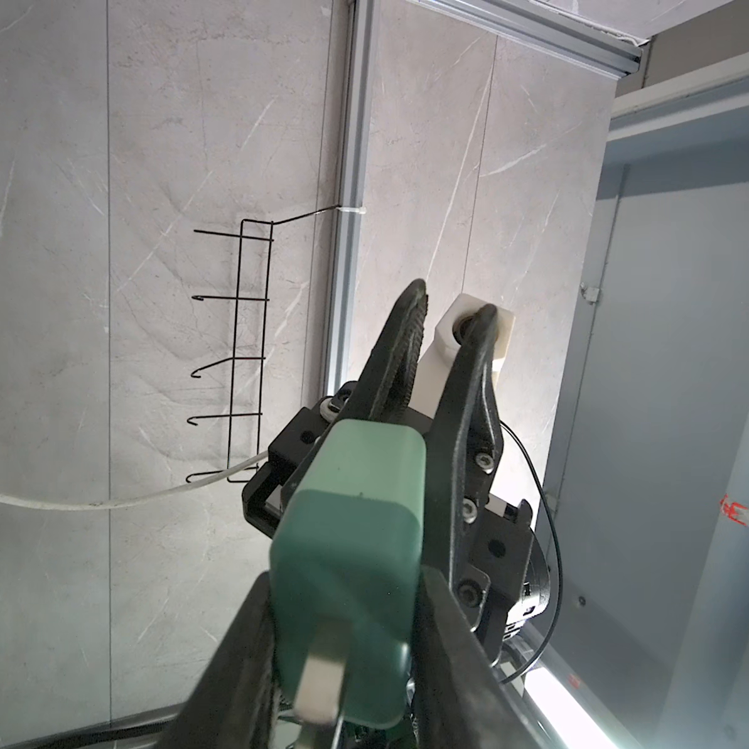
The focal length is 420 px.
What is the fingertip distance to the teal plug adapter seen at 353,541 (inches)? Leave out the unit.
1.3
